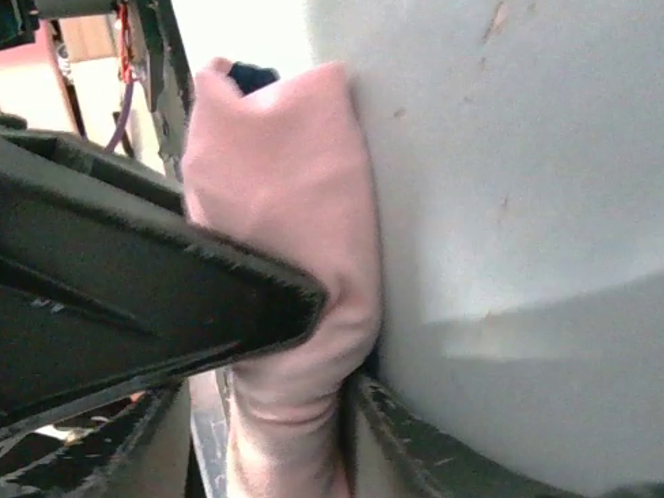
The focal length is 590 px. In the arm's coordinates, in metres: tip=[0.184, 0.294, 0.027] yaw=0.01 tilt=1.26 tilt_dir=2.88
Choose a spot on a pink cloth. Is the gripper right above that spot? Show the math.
Pink cloth: pixel (275, 163)
Going straight down, the gripper lands at: (268, 375)
Gap right in the picture ≈ 0.001 m
Gap up in the picture ≈ 0.057 m
Picture right, in the arm's axes = (cos(yaw), sin(yaw)) = (cos(0.01), sin(0.01)) = (1.000, 0.010)
Picture up, in the arm's axes = (-sin(yaw), cos(yaw)) = (-0.010, 1.000)
Move = gap right × picture right + gap up × picture up = 0.001 × (1.000, 0.010) + 0.057 × (-0.010, 1.000) = (0.000, 0.057) m
New position = tip + move = (0.184, 0.294) + (0.000, 0.057) = (0.184, 0.351) m
Length of the move = √(0.000² + 0.057²) = 0.057 m
Lined up (within 0.02 m)? 0.057 ≥ 0.02, so no
